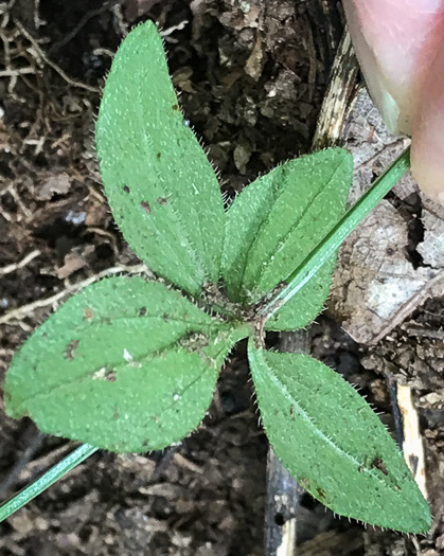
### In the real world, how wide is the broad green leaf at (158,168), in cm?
Approximately 1.7 centimeters.

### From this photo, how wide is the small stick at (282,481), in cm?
Approximately 0.6 centimeters.

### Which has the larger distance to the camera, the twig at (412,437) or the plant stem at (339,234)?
The twig.

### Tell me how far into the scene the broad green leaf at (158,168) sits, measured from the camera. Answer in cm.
Approximately 17.6 centimeters.

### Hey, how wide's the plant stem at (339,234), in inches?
Approximately 0.1 inches.

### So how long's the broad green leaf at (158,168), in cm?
Approximately 4.3 centimeters.

